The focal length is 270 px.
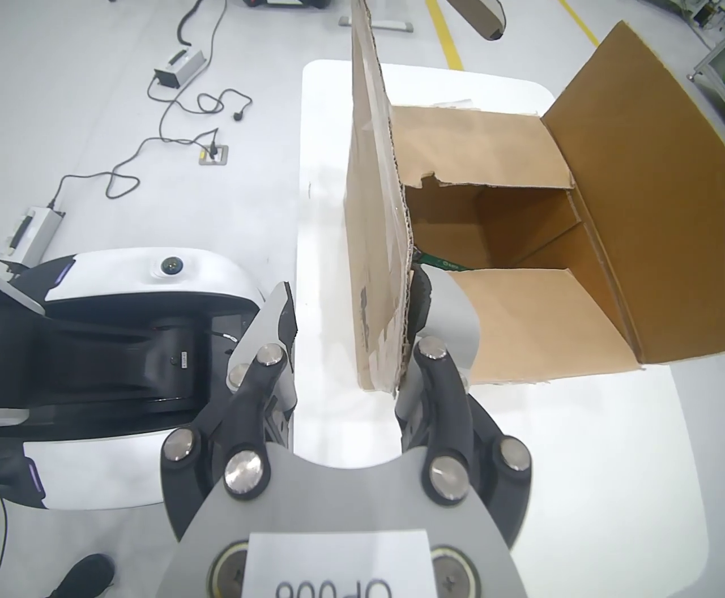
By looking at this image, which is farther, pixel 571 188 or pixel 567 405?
pixel 567 405

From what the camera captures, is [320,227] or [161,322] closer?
[320,227]

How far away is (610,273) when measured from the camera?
0.788 ft

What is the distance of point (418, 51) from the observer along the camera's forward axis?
5.014ft

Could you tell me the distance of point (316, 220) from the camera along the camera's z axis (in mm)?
425

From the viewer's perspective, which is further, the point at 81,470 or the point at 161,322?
the point at 161,322

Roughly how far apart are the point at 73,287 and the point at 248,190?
0.690 metres

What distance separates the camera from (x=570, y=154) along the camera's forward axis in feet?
0.899

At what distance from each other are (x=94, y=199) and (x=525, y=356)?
4.966ft

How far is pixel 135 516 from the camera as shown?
731 millimetres

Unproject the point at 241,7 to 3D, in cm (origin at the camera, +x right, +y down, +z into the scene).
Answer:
(-66.4, -179.2, 153.6)

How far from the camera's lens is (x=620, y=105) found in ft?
0.706

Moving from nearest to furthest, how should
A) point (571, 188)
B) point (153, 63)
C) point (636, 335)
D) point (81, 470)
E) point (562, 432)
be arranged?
point (636, 335) < point (571, 188) < point (562, 432) < point (81, 470) < point (153, 63)

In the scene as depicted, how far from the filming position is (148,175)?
1.105 meters

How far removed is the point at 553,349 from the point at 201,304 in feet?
2.330

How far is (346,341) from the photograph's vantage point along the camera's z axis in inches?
14.33

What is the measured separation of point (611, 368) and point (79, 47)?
100.30 inches

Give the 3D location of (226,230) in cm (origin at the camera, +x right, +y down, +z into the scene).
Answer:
(-47.8, -24.6, 104.9)

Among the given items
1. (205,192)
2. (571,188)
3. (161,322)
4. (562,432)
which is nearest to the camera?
(571,188)

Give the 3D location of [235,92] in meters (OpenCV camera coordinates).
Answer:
(-0.561, -1.005, 1.290)

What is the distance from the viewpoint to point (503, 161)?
0.912 ft

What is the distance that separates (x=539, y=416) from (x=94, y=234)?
4.779 ft

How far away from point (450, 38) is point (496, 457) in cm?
239.4
